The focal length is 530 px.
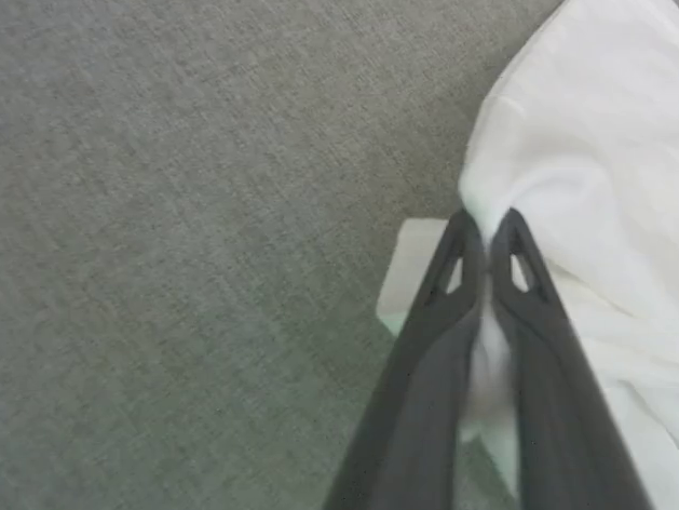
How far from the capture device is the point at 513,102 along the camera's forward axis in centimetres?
16.0

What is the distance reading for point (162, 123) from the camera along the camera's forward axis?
0.466ft

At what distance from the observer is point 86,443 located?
0.128m

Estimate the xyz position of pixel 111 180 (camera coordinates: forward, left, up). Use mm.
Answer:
(137, 52, 18)

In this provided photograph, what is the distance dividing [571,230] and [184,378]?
11.0cm

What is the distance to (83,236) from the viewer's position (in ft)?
0.438

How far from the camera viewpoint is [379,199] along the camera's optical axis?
0.493 feet

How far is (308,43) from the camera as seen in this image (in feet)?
0.509

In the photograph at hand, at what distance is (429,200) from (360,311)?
3.8 cm

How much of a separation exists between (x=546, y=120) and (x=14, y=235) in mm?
146

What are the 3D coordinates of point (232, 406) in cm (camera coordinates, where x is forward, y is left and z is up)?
(13.5, 2.3, -3.4)

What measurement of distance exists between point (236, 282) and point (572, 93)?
0.128 meters

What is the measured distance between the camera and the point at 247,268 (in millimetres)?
141

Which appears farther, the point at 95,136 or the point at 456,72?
the point at 456,72

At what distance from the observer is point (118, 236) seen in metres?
0.136

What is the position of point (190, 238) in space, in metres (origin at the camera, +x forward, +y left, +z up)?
(0.139, 0.035, 0.005)

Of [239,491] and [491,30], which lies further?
[491,30]

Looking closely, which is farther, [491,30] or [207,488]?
[491,30]

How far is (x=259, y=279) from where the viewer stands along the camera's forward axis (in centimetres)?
14.1

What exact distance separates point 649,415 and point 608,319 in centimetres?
3.0

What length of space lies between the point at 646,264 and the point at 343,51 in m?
0.119
